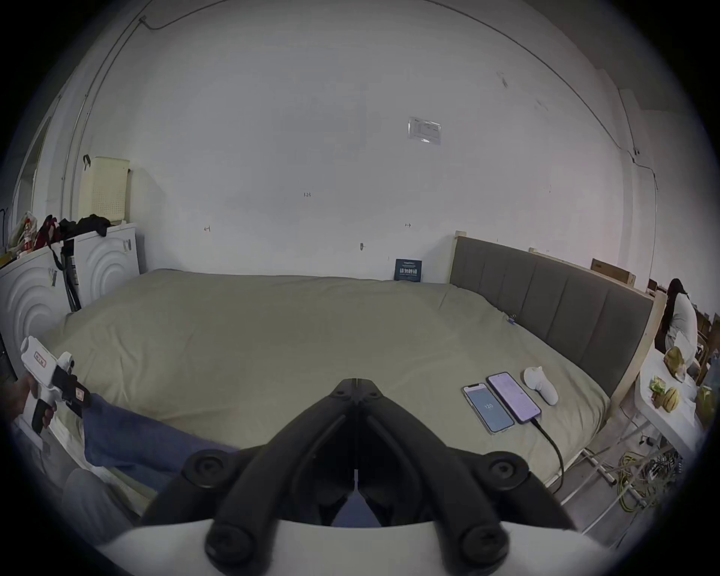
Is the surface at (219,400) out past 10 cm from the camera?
Yes
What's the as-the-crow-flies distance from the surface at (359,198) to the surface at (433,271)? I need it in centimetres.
66.4 cm
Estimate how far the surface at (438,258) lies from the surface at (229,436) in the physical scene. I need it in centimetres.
137.2 cm
